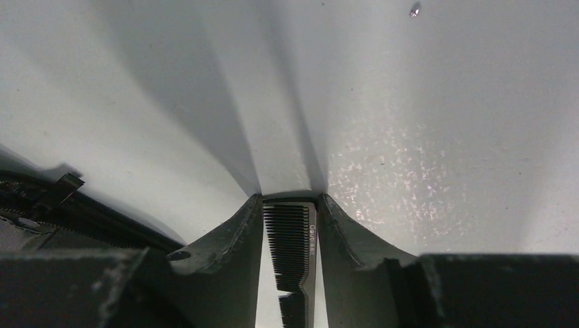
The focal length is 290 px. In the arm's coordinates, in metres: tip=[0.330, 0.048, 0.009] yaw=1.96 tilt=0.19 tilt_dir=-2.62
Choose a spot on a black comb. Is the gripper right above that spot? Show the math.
Black comb: pixel (288, 215)
Where the gripper would land: (290, 199)
Offset right in the picture ≈ -0.001 m
Offset up in the picture ≈ -0.011 m
Picture right, in the arm's axes = (cos(yaw), sin(yaw)) = (cos(1.96), sin(1.96)) = (-0.379, 0.925)
Picture up, in the arm's axes = (-sin(yaw), cos(yaw)) = (-0.925, -0.379)
Move = offset right × picture right + offset up × picture up = -0.001 × (-0.379, 0.925) + (-0.011) × (-0.925, -0.379) = (0.011, 0.003) m
Goal = tip + move = (0.330, 0.048) + (0.011, 0.003) = (0.341, 0.051) m
Distance to move = √(0.011² + 0.003²) = 0.011 m
Lined up (within 0.02 m)? 0.011 < 0.02, so yes
